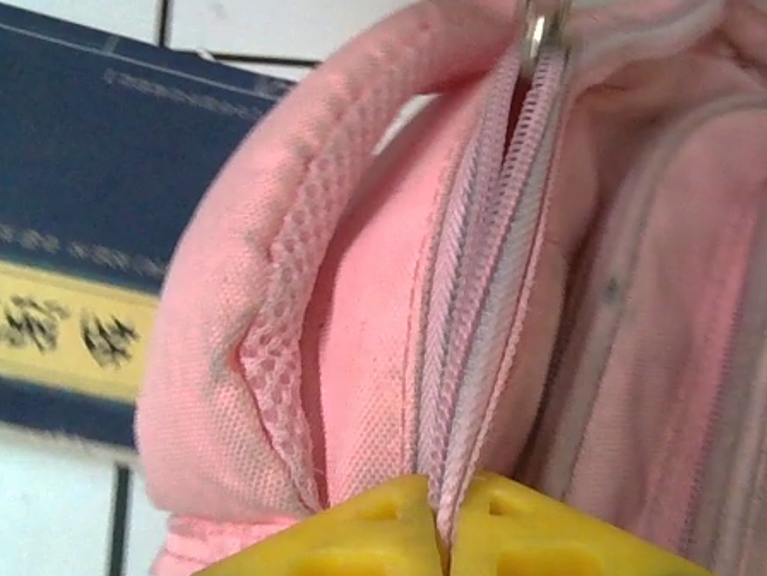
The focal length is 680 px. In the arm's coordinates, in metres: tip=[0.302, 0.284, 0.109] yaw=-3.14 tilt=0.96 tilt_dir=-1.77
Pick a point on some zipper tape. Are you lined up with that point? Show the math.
Zipper tape: at (471, 342)
Where the gripper would land if it went straight down: (348, 553)
Error right in the picture ≈ 0.001 m
Error up in the picture ≈ 0.020 m
Picture right, in the arm's axes = (cos(yaw), sin(yaw)) = (cos(-3.14), sin(-3.14)) = (-1.000, -0.002)
Picture up, in the arm's axes = (-sin(yaw), cos(yaw)) = (0.002, -1.000)
Move = error right · picture right + error up · picture up = 0.001 · (-1.000, -0.002) + 0.020 · (0.002, -1.000) = (-0.001, -0.020) m
Goal = tip + move = (0.302, 0.284) + (-0.001, -0.020) = (0.301, 0.264) m
Length of the move = √((-0.001)² + (-0.020)²) = 0.02002 m
Lined up (within 0.02 m)? 0.02002 ≥ 0.02, so no
